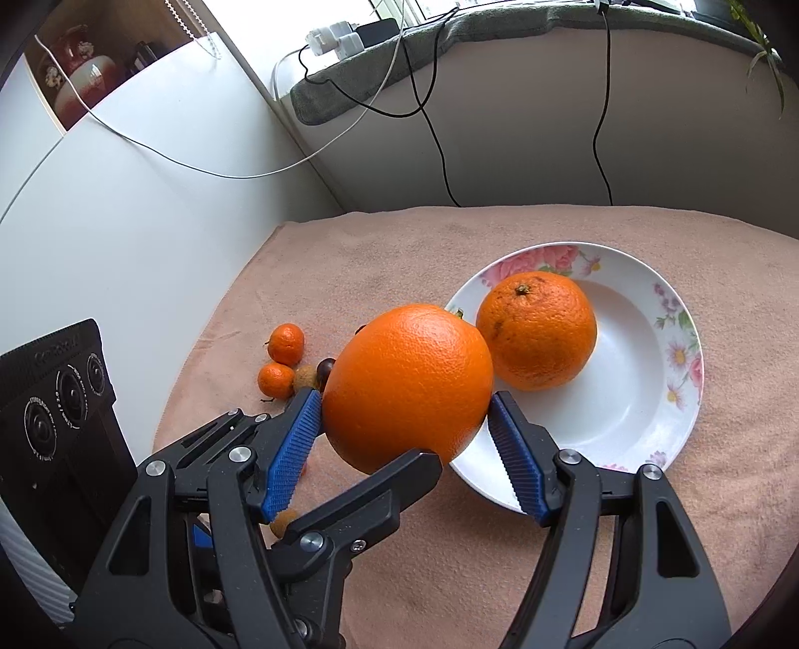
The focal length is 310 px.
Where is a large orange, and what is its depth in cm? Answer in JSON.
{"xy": [412, 382], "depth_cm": 9.6}
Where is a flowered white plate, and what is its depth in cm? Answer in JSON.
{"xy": [628, 411], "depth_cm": 14.0}
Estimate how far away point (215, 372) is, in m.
0.337
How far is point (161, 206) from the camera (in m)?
0.308
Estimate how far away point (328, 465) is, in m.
0.209
